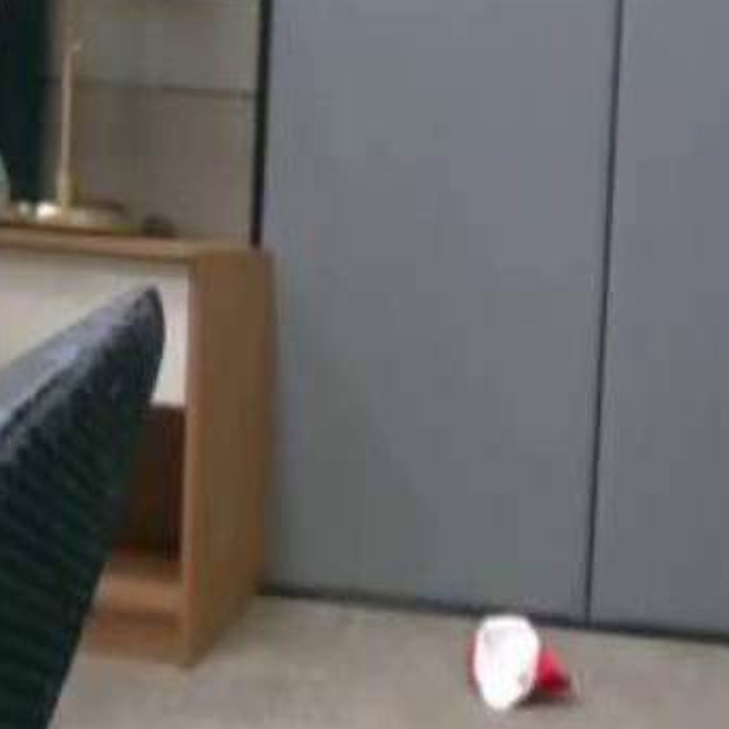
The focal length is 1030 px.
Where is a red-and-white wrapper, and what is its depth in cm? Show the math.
Pixel: (514, 670)
Edges: (469, 671), (548, 649)
Span in pixels = sqrt((548 - 469)**2 + (671 - 649)**2) = 82 px
True span ~ 11.1 cm
Distance = focal length * true span / span in pixels = 1030 * 11.1 / 82 = 139.4 cm
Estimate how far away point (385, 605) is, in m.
1.647
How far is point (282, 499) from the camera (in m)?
1.665
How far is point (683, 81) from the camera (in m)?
1.547
